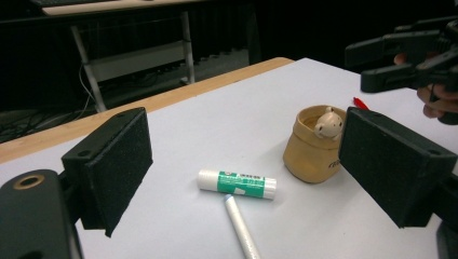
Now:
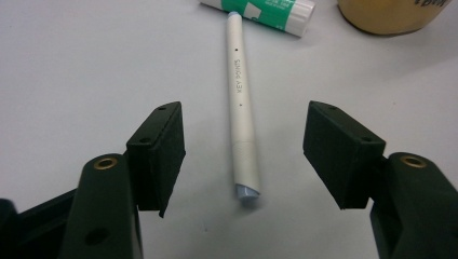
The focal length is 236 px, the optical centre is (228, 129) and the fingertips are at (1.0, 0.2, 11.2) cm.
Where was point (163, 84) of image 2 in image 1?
out of view
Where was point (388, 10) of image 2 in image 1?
[316, 172]
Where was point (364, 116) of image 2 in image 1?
[332, 248]
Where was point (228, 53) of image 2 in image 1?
[235, 229]
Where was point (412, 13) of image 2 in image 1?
[329, 171]
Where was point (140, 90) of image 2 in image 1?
out of view
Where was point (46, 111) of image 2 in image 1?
out of view
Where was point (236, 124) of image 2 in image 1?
out of view
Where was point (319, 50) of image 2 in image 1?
[287, 205]
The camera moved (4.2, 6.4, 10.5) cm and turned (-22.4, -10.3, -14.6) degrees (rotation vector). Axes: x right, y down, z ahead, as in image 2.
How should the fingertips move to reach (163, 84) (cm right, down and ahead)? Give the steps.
Same point in image 1: out of view, so can't triangulate
Estimated depth ≈ 15.8 cm
Right of the camera = (x - centre x) · depth / focal length = (163 - 228) · 15.8 / 236 = -4.4 cm
Down from the camera = (y - centre y) · depth / focal length = (84 - 129) · 15.8 / 236 = -3.0 cm
Offset = (right, down, depth) - fingertips = (-4.4, -3.0, 15.8) - (1.0, 0.2, 11.2) = (-5.4, -3.2, 4.6) cm
Between the fingers? no
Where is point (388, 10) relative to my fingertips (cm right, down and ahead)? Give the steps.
Same point in image 1: (316, 172)
Lens distortion: small
With the camera's turn undone = (316, 172) rotated by (22.4, 10.3, 14.6) degrees = (364, 107)
Disparity in y = 107 - 10 = 97 px
Pixels from centre = 107 - 129 = -22 px
Depth = (focal length · move down - pixels from centre · move ahead) / disparity = (236 · 6.4 - (-22) · 10.5) / 97 = (1510.4 - (-231)) / 97 = 1741.4 / 97 = 18.0 cm
Right of the camera ≈ 12.4 cm
Down from the camera ≈ -9.3 cm
Offset = (right, down, depth) - fingertips = (12.4, -9.3, 18.0) - (1.0, 0.2, 11.2) = (11.4, -9.5, 6.8) cm
Between the fingers? no
